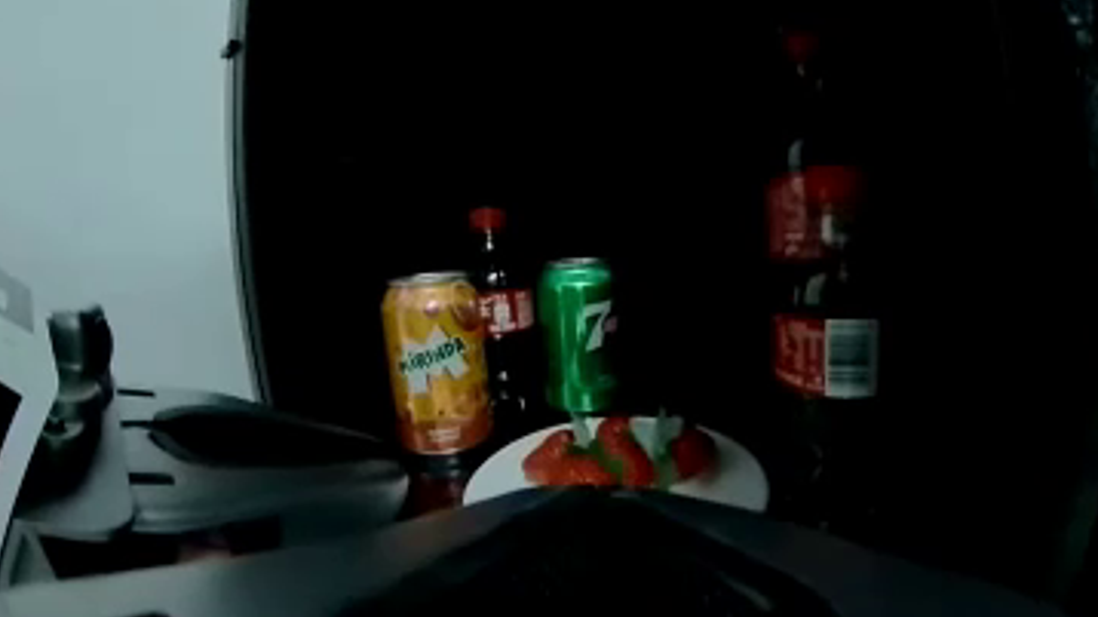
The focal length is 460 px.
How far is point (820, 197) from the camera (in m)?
0.18
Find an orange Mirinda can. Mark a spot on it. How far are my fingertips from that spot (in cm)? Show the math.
Where the fingertips would meet: at (572, 487), depth ≈ 10.7 cm
Orange Mirinda can: at (430, 317), depth ≈ 25.8 cm
Forward = object depth - fingertip depth = 25.8 - 10.7 = 15.1 cm
Right of the fingertips ≈ -9.1 cm
Down from the fingertips ≈ -2.5 cm
Total distance = √(forward² + right² + down²) = √(15.1² + (-9.1)² + (-2.5)²) = 17.8 cm
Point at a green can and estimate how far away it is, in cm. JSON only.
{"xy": [575, 296], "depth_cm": 31.0}
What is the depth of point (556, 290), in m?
0.31
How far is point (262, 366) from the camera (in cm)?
22.0
